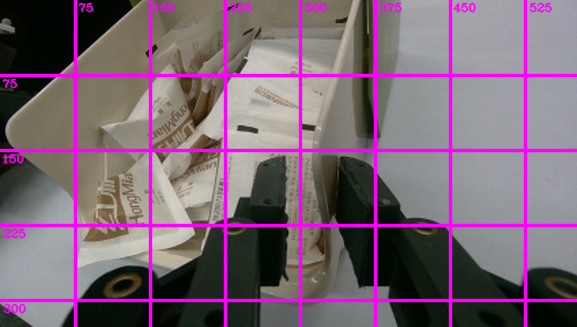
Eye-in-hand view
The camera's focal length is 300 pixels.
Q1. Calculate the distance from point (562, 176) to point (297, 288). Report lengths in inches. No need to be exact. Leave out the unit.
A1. 7

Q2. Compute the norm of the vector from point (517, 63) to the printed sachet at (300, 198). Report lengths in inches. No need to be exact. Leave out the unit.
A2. 9

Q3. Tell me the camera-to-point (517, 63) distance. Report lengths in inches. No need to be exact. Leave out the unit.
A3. 9

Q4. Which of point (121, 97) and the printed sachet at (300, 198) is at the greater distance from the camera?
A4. point (121, 97)

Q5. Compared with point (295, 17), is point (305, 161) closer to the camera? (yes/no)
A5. yes

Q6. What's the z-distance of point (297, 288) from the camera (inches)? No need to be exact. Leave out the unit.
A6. 4

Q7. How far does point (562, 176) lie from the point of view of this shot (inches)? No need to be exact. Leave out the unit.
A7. 7

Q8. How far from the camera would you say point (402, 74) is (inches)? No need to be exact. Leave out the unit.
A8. 10

